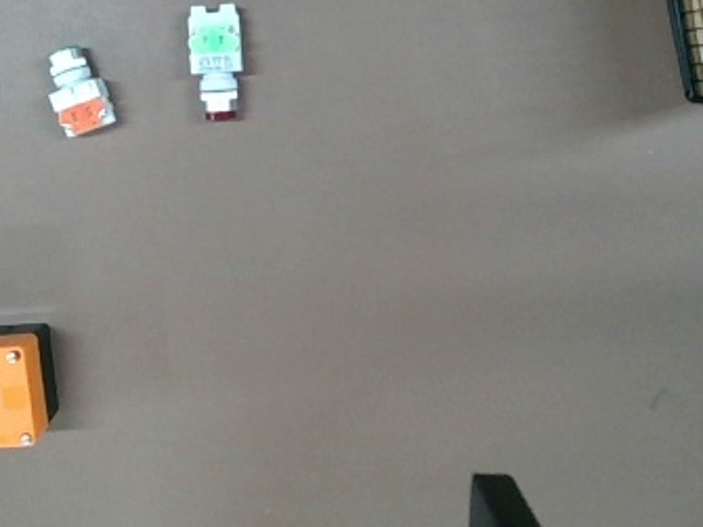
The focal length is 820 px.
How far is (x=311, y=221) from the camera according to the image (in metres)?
0.640

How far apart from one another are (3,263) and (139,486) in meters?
0.215

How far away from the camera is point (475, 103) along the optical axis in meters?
0.630

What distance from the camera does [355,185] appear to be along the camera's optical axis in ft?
2.089

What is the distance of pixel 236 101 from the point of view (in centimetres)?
61.6

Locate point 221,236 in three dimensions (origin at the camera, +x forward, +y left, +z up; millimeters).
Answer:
(637, 103, 22)

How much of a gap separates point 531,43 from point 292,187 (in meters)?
0.214

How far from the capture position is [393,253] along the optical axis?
25.57 inches

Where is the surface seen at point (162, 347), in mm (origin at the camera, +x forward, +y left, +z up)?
(652, 153, -67)

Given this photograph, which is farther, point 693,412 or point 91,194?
point 693,412

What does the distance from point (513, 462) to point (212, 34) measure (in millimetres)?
419

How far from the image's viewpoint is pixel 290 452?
2.223 feet

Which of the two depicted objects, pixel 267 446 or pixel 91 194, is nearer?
pixel 91 194

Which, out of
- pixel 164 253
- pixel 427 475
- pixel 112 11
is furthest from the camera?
pixel 427 475

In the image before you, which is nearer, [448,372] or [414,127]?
[414,127]

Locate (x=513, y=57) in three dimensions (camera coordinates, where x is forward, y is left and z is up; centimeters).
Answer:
(62.5, -12.2, 15.8)

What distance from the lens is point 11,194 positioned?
0.618 meters

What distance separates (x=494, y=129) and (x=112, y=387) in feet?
1.206

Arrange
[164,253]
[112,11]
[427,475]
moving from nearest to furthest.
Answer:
1. [112,11]
2. [164,253]
3. [427,475]

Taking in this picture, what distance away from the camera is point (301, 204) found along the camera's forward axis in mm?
636

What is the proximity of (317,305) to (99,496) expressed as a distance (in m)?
0.244

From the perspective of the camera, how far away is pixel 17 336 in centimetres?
60.3

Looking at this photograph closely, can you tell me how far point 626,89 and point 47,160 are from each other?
0.452m
